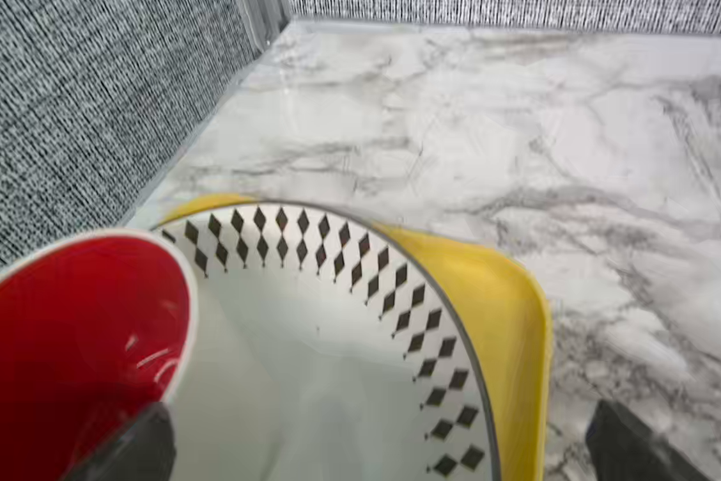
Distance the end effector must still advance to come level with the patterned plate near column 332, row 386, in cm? 6.1 cm
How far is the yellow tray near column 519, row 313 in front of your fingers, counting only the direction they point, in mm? 88 mm
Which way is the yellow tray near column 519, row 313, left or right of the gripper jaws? Right
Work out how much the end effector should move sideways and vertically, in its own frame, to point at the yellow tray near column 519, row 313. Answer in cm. Right: 6.6 cm, down: 5.3 cm
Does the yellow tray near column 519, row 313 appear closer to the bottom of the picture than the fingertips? No
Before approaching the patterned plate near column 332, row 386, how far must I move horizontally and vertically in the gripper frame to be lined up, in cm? Left: 1.8 cm, down: 6.5 cm
